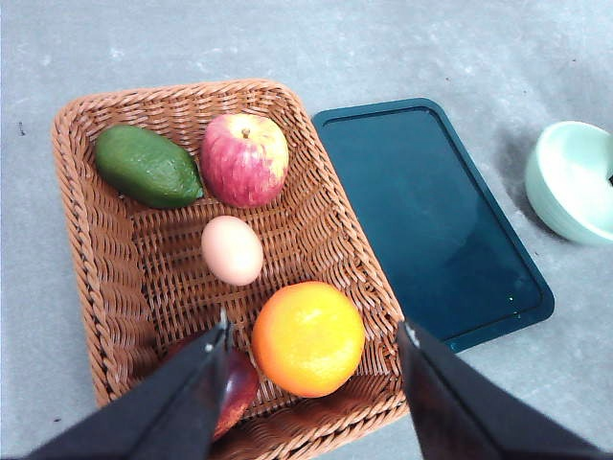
Up or down in the image: which way must the orange fruit @ x=307, y=339 move to reach the apple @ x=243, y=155? -> Up
I need the orange fruit @ x=307, y=339 at the green fruit @ x=139, y=162. Do I move it left or right in the picture? -> Left
Which way along the image's horizontal axis does the apple need to go to meet the green fruit @ x=139, y=162? Reply with left or right. -> Left
